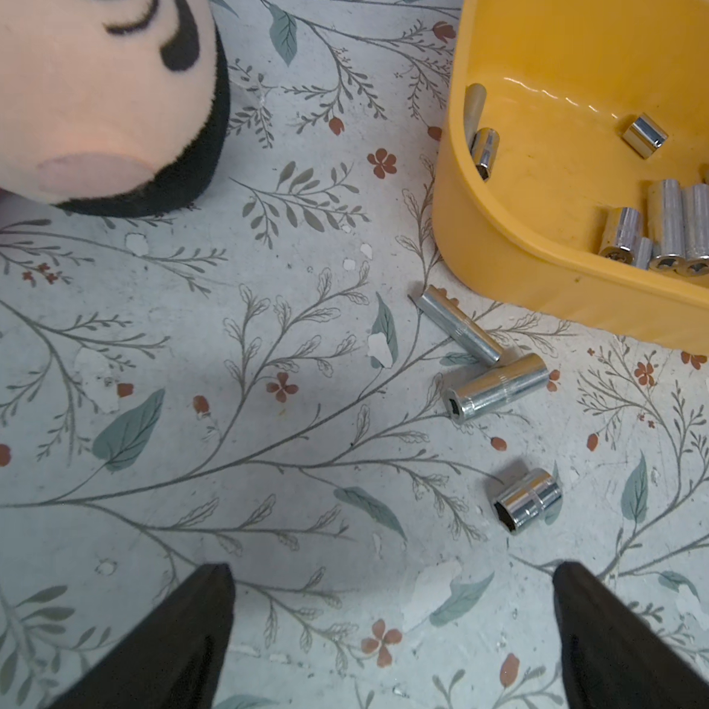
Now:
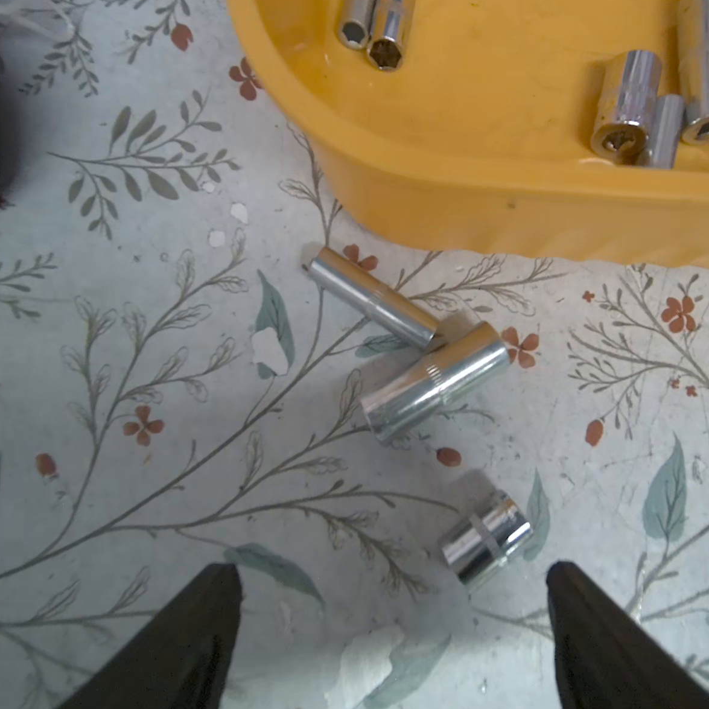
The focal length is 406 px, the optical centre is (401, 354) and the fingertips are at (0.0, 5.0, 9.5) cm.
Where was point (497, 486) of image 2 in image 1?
[530, 468]
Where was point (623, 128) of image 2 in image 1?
[618, 251]
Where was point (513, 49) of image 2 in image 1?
[553, 188]
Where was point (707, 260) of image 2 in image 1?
[663, 340]
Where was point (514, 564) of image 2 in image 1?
[538, 527]
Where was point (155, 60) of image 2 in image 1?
[316, 136]
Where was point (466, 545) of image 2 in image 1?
[519, 504]
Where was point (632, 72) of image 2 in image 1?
[625, 219]
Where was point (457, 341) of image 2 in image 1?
[510, 364]
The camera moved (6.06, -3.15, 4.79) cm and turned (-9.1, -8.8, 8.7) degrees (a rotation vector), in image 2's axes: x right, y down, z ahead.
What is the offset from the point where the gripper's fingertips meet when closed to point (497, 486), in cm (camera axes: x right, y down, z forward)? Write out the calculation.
In image 1: (530, 468)
Lens distortion: small
Corrected for the turn = (530, 468) rotated by (9.1, 8.8, -8.7) degrees = (610, 380)
Disparity in x = 610 - 497 = 113 px
Pixels from centre = 610 - 401 = 209 px
Depth = (focal length · move right - pixels from centre · move ahead) / disparity = (406 · 6.06 - 209 · 4.79) / 113 = (2460.36 - 1001.11) / 113 = 1459.25 / 113 = 12.9 cm
Right of the camera ≈ 3.1 cm
Down from the camera ≈ 3.9 cm
Offset = (right, down, depth) - fingertips = (3.1, 3.9, 12.9) - (0.0, 5.0, 9.5) = (3.1, -1.1, 3.4) cm
Between the fingers? no
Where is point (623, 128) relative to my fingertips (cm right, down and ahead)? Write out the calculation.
In image 1: (618, 251)
Lens distortion: small
Corrected for the turn = (618, 251) rotated by (9.1, 8.8, -8.7) degrees = (697, 120)
Disparity in x = 697 - 623 = 74 px
Pixels from centre = 697 - 401 = 296 px
Depth = (focal length · move right - pixels from centre · move ahead) / disparity = (406 · 6.06 - 296 · 4.79) / 74 = (2460.36 - 1417.84) / 74 = 1042.52 / 74 = 14.1 cm
Right of the camera ≈ 7.8 cm
Down from the camera ≈ -7.4 cm
Offset = (right, down, depth) - fingertips = (7.8, -7.4, 14.1) - (0.0, 5.0, 9.5) = (7.8, -12.4, 4.6) cm
Between the fingers? no
